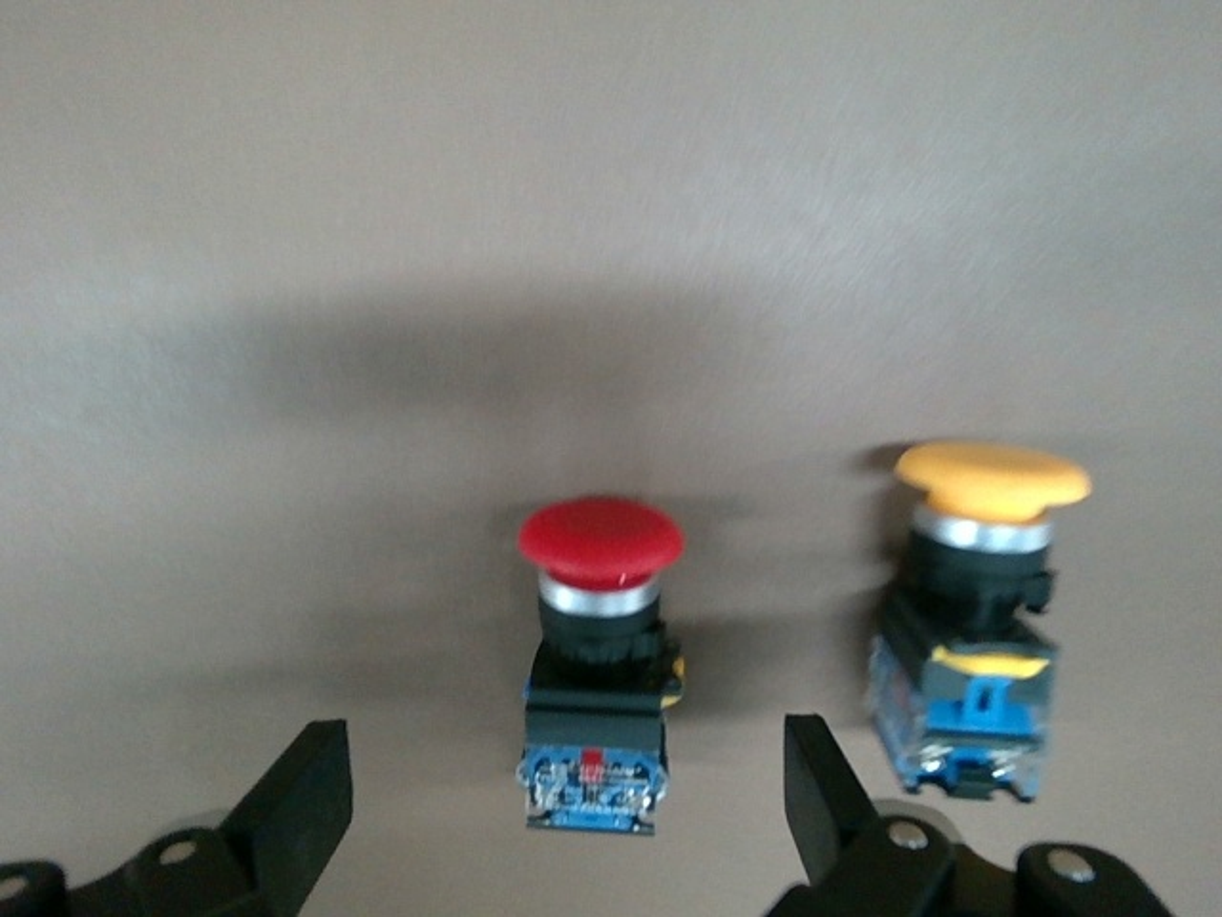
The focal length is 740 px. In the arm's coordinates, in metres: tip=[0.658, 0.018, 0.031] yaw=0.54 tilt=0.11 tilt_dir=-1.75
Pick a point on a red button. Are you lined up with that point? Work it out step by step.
Red button: at (598, 660)
Spot straight below the gripper: (572, 708)
Gap right in the picture ≈ 0.007 m
Gap up in the picture ≈ 0.011 m
Picture right, in the arm's axes = (cos(yaw), sin(yaw)) = (cos(0.54), sin(0.54)) = (0.858, 0.514)
Picture up, in the arm's axes = (-sin(yaw), cos(yaw)) = (-0.514, 0.858)
Move = gap right × picture right + gap up × picture up = 0.007 × (0.858, 0.514) + 0.011 × (-0.514, 0.858) = (0.000, 0.013) m
Goal = tip + move = (0.658, 0.018) + (0.000, 0.013) = (0.658, 0.031) m
Distance to move = √(0.000² + 0.013²) = 0.013 m
Lined up (within 0.02 m)? 0.013 < 0.02, so yes
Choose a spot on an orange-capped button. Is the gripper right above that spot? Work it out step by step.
Orange-capped button: at (972, 612)
Spot straight below the gripper: (572, 708)
Gap right in the picture ≈ 0.089 m
Gap up in the picture ≈ 0.026 m
Picture right, in the arm's axes = (cos(yaw), sin(yaw)) = (cos(0.54), sin(0.54)) = (0.858, 0.514)
Picture up, in the arm's axes = (-sin(yaw), cos(yaw)) = (-0.514, 0.858)
Move = gap right × picture right + gap up × picture up = 0.089 × (0.858, 0.514) + 0.026 × (-0.514, 0.858) = (0.063, 0.068) m
Goal = tip + move = (0.658, 0.018) + (0.063, 0.068) = (0.721, 0.086) m
Distance to move = √(0.063² + 0.068²) = 0.093 m
Lined up (within 0.02 m)? 0.093 ≥ 0.02, so no
